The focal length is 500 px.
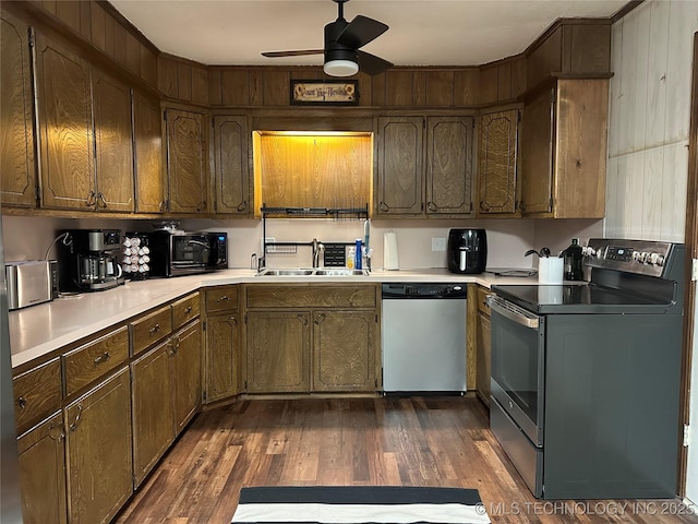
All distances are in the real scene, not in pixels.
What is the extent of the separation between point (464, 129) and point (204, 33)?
1.93 m

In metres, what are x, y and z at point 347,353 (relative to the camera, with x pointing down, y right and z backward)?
(0.65, -0.01, -3.58)

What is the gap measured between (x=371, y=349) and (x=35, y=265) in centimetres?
215

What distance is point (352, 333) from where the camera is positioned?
11.7 ft

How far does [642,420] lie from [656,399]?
11 cm

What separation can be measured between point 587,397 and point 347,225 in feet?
7.70

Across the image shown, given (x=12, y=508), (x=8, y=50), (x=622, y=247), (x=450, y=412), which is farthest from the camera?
(x=450, y=412)

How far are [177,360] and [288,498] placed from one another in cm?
117

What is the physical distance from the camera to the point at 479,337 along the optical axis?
349 cm

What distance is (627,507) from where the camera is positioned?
2.23 meters

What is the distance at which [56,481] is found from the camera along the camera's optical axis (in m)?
1.61

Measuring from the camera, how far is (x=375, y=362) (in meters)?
3.59

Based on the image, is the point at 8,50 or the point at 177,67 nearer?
the point at 8,50

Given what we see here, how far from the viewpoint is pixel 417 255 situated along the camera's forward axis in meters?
4.14

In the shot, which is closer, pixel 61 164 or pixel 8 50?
pixel 8 50

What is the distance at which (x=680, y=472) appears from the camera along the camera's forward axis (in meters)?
2.29

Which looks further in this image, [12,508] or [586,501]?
[586,501]

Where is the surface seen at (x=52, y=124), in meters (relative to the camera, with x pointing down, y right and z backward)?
(-0.59, -1.27, -2.14)

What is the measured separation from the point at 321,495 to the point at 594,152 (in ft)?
7.93

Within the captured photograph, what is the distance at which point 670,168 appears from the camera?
2373 mm

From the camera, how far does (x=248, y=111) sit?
146 inches

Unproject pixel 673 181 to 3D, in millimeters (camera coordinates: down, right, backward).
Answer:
(-376, 1523, -2348)

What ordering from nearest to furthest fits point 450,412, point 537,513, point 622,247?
point 537,513, point 622,247, point 450,412
